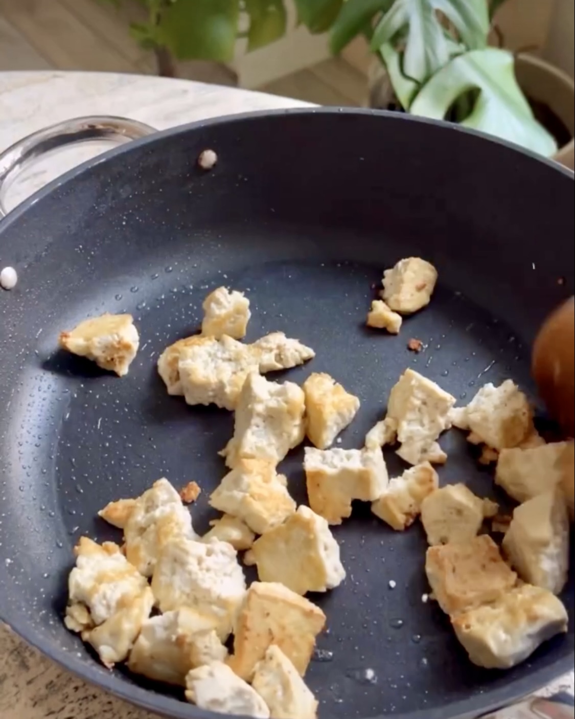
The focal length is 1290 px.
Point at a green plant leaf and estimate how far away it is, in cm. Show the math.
Location: (490, 100)
Opposite edges: (437, 73), (556, 145)
Span in pixels = sqrt((556 - 437)^2 + (145 - 73)^2) = 139 px
Actual span ≈ 9.0 cm
Distance from the camera = focal length * actual span / span in pixels = 1290 * 9.0 / 139 = 83.5 cm
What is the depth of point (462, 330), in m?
0.713
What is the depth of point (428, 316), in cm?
71.9
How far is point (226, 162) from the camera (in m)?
0.737
